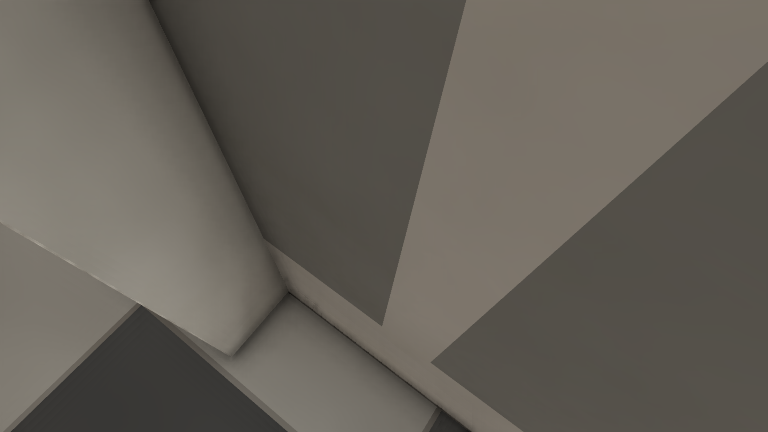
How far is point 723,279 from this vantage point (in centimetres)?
10.7

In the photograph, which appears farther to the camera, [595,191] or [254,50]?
[254,50]

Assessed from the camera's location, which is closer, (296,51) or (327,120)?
(296,51)

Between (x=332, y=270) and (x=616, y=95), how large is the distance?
28.3 centimetres

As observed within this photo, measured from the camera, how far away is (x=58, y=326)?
543 mm

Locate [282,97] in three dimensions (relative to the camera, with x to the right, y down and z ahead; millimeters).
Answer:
(-43, -51, 178)

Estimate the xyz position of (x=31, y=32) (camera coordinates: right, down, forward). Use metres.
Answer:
(-0.133, -0.069, 0.157)

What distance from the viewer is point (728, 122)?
0.079 meters

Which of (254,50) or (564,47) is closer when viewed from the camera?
(564,47)

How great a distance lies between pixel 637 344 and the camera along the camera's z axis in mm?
152

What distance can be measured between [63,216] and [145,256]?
0.250ft

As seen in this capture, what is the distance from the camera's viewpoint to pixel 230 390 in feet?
1.709

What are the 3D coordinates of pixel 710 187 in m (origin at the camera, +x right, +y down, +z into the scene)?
(0.071, -0.006, 0.090)

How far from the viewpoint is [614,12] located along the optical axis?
0.077 m

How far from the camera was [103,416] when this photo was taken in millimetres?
500

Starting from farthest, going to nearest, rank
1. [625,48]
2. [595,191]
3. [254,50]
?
[254,50] > [595,191] > [625,48]

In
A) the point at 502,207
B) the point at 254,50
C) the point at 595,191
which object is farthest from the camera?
the point at 254,50

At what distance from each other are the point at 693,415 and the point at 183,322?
1.227ft

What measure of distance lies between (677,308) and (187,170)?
0.267 m

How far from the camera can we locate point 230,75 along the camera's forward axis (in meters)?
0.193

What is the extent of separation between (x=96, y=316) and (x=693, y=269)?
2.134ft

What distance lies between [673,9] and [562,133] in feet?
0.119

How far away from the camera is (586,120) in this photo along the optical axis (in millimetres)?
97
